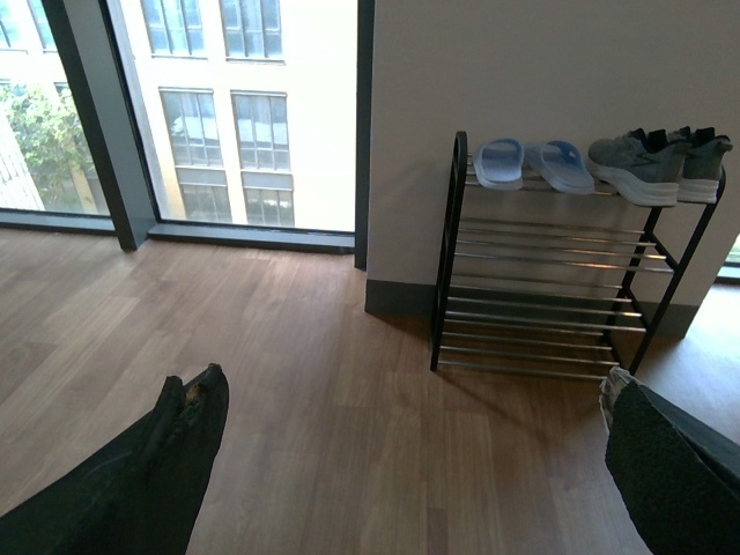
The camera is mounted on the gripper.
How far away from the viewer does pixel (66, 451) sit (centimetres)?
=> about 82.3 centimetres
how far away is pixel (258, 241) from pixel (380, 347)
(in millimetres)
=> about 663 millimetres
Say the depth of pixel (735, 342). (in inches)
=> about 42.3 inches
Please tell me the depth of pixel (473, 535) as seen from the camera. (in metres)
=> about 0.705 metres
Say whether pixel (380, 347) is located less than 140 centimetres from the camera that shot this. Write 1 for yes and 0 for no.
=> 1
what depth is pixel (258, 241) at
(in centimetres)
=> about 151.0 centimetres
